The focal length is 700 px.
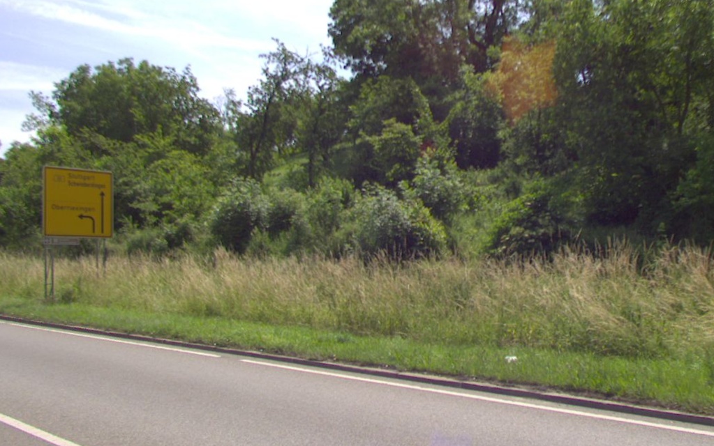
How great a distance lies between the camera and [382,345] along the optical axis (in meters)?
10.4

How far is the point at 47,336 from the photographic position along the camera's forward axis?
14.5m

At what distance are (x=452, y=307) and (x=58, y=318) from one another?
9.71 m

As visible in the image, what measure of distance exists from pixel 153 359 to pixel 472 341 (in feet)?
16.1

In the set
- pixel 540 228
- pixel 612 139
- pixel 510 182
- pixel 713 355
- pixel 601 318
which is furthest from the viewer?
pixel 510 182

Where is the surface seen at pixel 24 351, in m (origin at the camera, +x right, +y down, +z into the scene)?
(-5.70, 2.16, 12.31)

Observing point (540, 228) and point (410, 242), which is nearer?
point (540, 228)

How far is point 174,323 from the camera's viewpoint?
1380cm

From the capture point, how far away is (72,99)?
7207 cm

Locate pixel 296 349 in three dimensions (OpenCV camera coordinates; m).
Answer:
(-0.86, 1.79, 10.11)

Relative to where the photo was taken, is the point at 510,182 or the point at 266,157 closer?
the point at 510,182

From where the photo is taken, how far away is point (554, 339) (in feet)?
30.8

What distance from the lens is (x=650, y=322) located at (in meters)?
8.65

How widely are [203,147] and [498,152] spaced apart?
24306 mm

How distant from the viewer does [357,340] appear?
1031 cm

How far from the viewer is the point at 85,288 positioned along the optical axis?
66.6ft

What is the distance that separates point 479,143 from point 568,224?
19638 millimetres

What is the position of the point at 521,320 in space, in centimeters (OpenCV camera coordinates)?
(242, 139, 1003)

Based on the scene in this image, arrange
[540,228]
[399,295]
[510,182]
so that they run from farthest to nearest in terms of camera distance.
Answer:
1. [510,182]
2. [540,228]
3. [399,295]

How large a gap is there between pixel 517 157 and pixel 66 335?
1182 inches

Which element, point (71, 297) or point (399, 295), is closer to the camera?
point (399, 295)

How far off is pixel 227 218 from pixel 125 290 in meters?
12.7

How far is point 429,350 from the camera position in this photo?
9430mm
